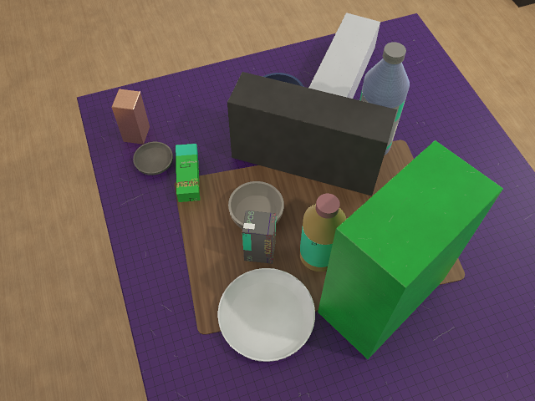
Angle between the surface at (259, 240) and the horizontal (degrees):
90
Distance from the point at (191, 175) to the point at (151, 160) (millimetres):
88
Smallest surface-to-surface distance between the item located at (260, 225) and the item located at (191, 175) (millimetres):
104
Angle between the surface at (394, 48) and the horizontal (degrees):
0
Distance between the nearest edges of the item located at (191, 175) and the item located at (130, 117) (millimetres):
63
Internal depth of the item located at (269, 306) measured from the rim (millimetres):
15
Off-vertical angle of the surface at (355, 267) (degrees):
0
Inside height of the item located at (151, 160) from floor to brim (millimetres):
9
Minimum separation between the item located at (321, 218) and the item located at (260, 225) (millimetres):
37
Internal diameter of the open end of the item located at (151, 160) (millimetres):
60
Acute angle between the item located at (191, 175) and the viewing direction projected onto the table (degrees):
6
